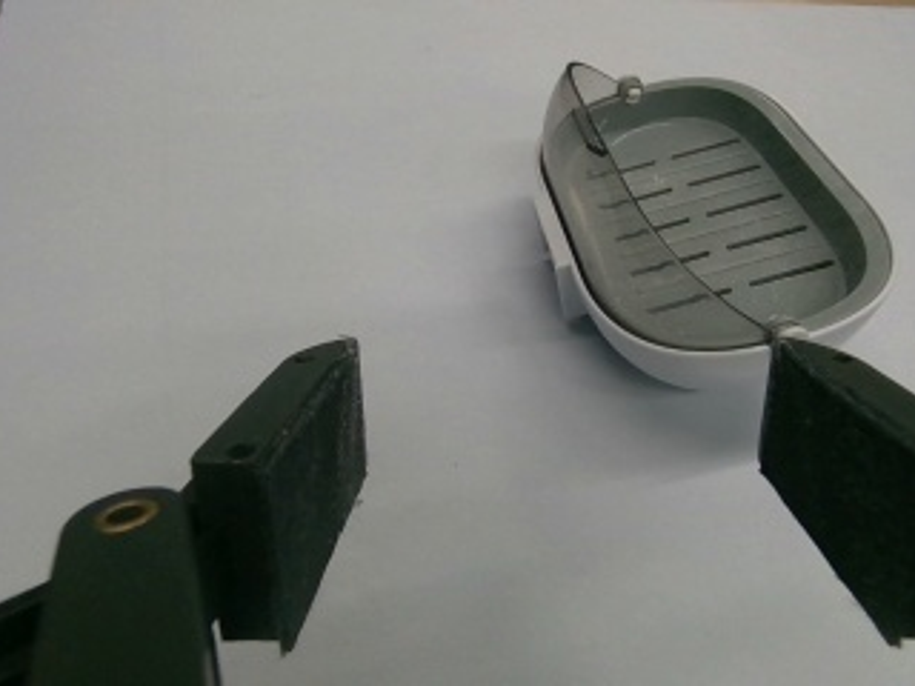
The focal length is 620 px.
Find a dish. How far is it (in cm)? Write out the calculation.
Position in the image: (716, 235)
Opposite edges: (539, 215), (889, 254)
Apparent size = √((889 - 539)² + (254 - 215)²) = 352 px
Actual size ≈ 10.3 cm
Depth = focal length × actual size / apparent size = 620 × 10.3 / 352 = 18.1 cm
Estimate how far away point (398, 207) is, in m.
0.241
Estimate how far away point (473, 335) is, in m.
0.203
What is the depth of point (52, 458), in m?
0.156
